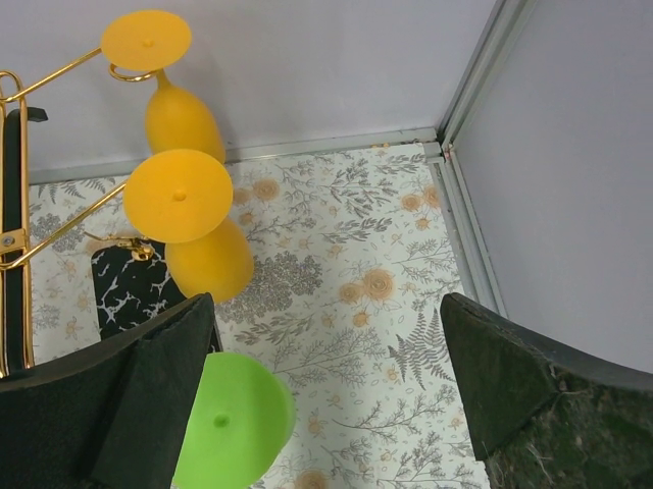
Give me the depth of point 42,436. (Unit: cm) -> 6.1cm
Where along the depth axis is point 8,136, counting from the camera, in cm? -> 30.5cm
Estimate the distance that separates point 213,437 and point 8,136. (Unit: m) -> 0.279m
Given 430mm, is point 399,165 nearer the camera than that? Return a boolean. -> false
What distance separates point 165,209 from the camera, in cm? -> 28.0cm
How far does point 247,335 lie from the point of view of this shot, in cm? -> 52.9cm
